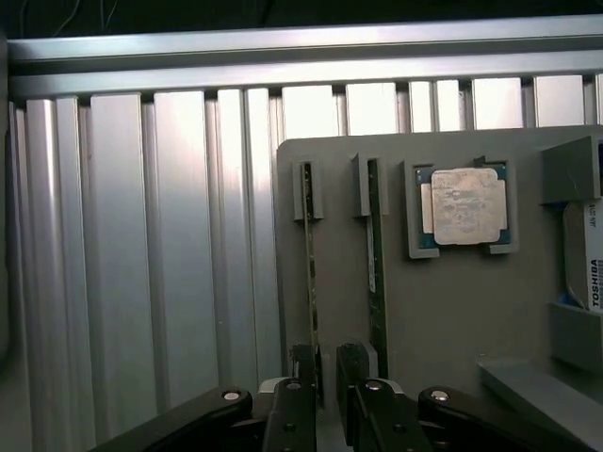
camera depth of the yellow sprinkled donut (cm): Not in the image.
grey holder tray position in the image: (340,311)
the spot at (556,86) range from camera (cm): 23
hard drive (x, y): (588,268)
